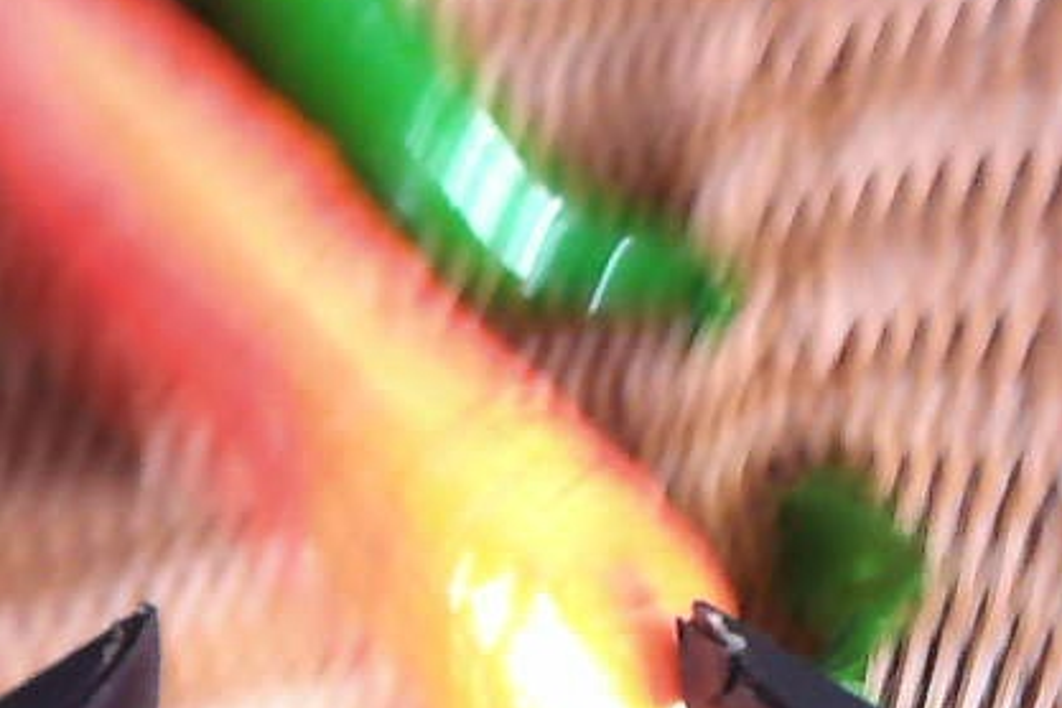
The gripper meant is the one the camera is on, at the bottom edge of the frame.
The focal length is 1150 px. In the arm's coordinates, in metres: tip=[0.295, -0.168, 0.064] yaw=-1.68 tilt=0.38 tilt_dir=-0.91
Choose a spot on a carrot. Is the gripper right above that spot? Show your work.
Carrot: at (355, 413)
Going straight down, the gripper lands at: (334, 577)
Error right in the image: about -0.005 m
Error up in the image: about 0.028 m
Image right, in the arm's axes = (cos(yaw), sin(yaw)) = (cos(-1.68), sin(-1.68)) = (-0.109, -0.994)
Image up, in the arm's axes = (-sin(yaw), cos(yaw)) = (0.994, -0.109)
Move = error right * image right + error up * image up = -0.005 * (-0.109, -0.994) + 0.028 * (0.994, -0.109) = (0.028, 0.002) m
New position = tip + move = (0.295, -0.168) + (0.028, 0.002) = (0.323, -0.166) m
Distance to move = sqrt(0.028^2 + 0.002^2) = 0.028 m
Lined up (within 0.02 m)? 0.028 >= 0.02, so no
